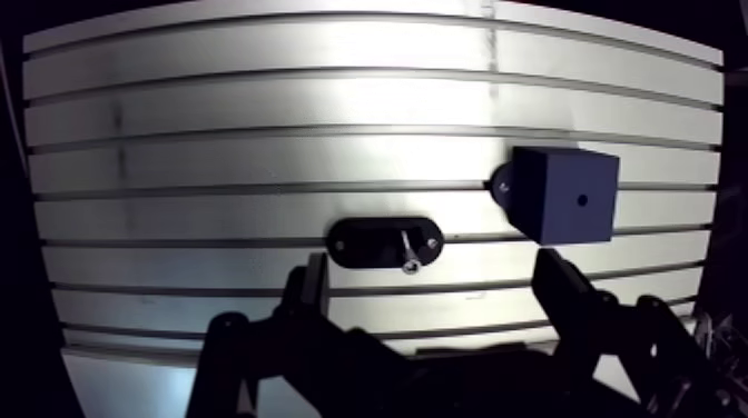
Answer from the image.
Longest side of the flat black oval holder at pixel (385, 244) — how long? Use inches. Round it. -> Around 4 inches long.
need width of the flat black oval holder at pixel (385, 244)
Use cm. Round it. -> Looks like 4 centimeters.
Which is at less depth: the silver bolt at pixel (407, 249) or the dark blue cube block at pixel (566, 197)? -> The dark blue cube block, it seems.
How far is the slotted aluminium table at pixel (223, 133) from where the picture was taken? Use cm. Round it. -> That's 36 centimeters.
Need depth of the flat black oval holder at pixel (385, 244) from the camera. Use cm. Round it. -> I'd say 37 centimeters.
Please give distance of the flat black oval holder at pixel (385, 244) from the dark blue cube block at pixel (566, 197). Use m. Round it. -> Roughly 0.16 meters in a straight line.
